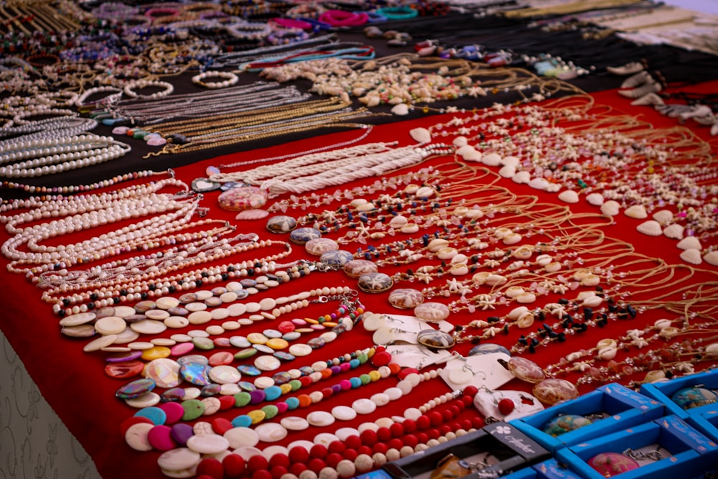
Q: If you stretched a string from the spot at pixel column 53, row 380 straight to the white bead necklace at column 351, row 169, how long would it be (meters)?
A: approx. 0.389 m
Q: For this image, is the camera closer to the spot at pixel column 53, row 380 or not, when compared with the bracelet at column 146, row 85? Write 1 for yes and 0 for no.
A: 1
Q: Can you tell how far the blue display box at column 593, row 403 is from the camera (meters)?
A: approx. 0.709 m
